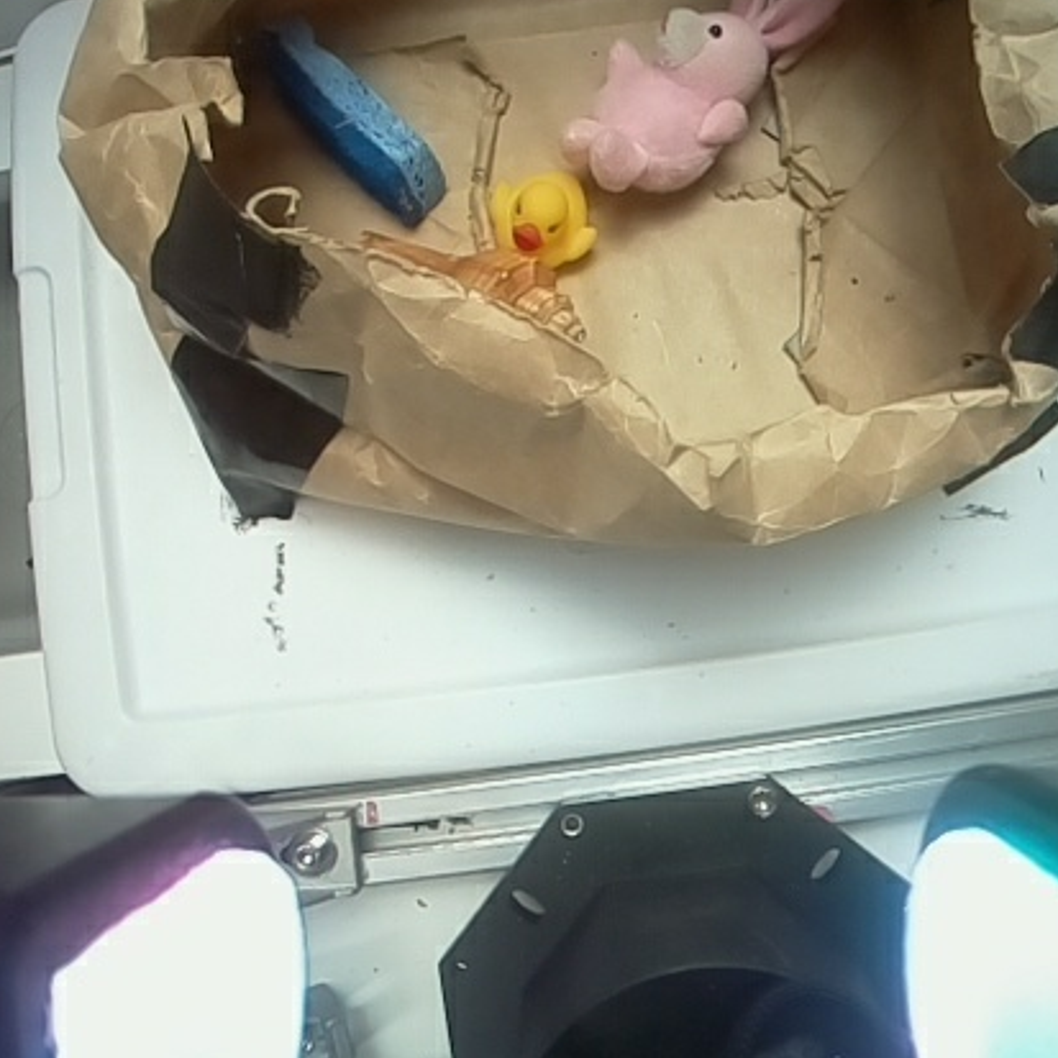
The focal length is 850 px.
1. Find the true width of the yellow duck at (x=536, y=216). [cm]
Around 3.0 centimeters.
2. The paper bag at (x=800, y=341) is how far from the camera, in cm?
Around 28.3 centimeters.
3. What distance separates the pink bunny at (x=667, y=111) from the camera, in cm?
Around 26.2 centimeters.
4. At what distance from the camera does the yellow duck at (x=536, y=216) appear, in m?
Around 0.264 meters.
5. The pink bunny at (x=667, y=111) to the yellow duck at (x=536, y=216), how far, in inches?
Around 2.1 inches.
